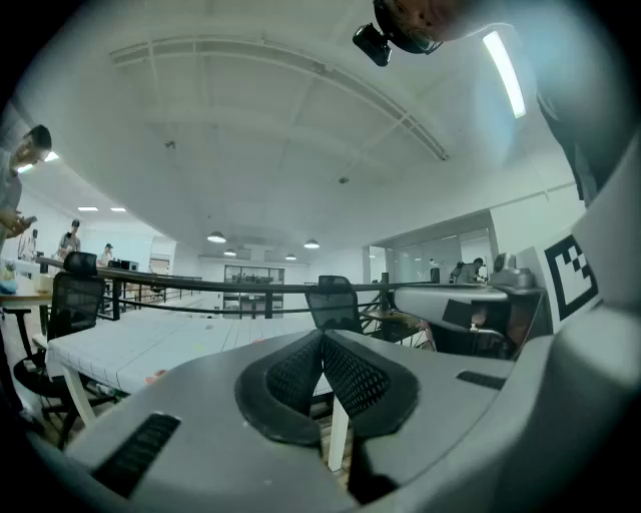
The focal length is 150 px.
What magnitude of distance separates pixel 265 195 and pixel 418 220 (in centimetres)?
396.0

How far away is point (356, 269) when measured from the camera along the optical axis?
192.25 inches

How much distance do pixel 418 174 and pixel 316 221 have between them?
3.534m

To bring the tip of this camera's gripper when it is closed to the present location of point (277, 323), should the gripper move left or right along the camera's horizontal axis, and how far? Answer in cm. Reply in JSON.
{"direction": "left", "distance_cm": 31.2}

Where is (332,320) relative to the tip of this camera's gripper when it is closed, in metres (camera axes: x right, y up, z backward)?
(0.082, -0.492, -1.089)

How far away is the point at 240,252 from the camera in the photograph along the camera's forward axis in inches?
231.01

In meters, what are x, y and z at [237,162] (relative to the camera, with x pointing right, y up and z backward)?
(-1.793, 1.987, -2.721)

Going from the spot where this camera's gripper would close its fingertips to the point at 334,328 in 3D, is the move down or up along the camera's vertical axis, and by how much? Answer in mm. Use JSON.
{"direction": "down", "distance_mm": 545}

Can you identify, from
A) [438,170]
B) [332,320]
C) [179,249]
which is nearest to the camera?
[332,320]

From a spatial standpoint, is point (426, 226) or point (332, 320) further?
point (426, 226)

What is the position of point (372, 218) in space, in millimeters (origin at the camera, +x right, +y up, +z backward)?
(1485, 1051, -4222)

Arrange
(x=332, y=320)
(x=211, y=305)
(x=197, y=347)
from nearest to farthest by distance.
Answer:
(x=197, y=347), (x=332, y=320), (x=211, y=305)

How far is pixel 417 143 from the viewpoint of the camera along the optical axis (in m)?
2.294

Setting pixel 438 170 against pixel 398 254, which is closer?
pixel 438 170

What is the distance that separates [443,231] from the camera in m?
3.493

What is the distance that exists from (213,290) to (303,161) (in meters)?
3.002

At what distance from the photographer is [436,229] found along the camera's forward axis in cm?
335.1

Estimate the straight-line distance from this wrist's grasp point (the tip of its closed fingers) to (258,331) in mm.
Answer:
872

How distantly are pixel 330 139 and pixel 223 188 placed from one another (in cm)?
289.7

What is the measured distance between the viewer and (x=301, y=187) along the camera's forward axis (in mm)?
3732

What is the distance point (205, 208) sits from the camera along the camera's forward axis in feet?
12.935

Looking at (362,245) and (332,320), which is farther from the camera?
(362,245)

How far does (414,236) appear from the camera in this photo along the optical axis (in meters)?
3.976

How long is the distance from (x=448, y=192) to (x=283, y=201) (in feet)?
13.569

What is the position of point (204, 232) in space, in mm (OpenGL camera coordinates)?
(-4537, 856, -5021)

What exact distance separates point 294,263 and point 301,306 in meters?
1.830

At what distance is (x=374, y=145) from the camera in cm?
245.1
